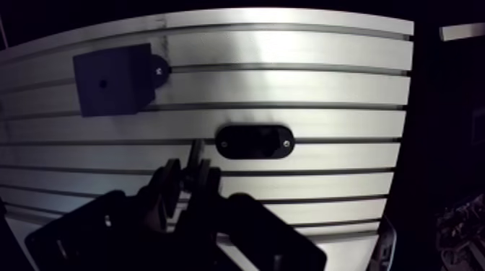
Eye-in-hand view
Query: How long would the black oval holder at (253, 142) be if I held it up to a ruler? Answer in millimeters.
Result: 104 mm
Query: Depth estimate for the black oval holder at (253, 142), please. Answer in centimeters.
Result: 35.1 cm
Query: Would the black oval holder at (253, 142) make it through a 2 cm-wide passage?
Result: no
